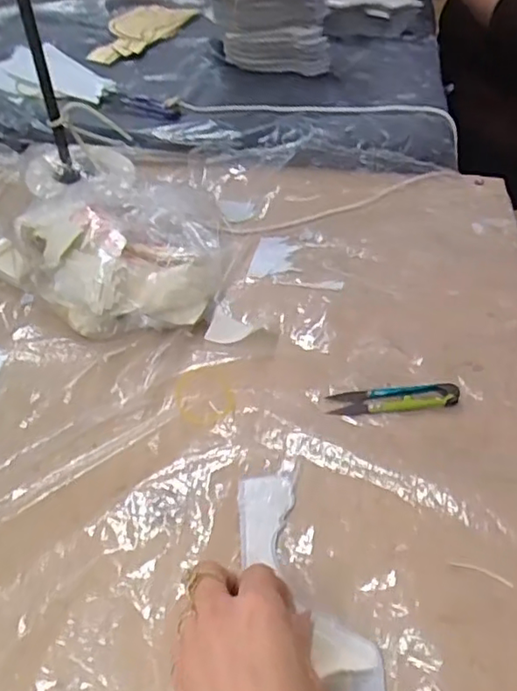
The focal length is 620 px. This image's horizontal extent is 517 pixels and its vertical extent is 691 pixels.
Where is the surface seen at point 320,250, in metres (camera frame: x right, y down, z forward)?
(0.059, -0.089, 0.580)

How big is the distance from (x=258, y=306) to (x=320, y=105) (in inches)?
11.98

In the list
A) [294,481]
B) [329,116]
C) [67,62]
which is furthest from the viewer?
[67,62]

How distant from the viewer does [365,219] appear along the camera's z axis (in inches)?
24.05

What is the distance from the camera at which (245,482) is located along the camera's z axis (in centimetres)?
40.9

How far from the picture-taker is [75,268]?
491mm

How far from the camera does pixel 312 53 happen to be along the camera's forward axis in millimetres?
773

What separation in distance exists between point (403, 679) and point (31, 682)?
19.8 cm

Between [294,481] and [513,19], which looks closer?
[294,481]

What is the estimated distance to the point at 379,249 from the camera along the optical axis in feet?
1.894

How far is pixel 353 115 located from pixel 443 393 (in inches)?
15.37

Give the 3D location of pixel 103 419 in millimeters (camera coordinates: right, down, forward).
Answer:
(-110, 53, 442)

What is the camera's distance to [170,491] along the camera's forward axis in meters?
0.407

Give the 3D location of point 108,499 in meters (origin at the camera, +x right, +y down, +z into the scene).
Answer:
(-0.099, 0.102, 0.409)

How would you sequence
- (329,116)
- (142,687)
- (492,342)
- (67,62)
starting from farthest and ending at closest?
1. (67,62)
2. (329,116)
3. (492,342)
4. (142,687)

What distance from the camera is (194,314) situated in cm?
50.0

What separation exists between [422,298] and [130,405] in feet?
0.866

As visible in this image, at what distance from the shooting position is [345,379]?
46.5 centimetres

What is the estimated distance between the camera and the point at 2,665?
0.333 meters

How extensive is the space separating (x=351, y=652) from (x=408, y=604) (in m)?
0.044

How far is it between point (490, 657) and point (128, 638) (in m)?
0.199

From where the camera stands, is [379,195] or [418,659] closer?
[418,659]

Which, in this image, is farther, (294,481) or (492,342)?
(492,342)
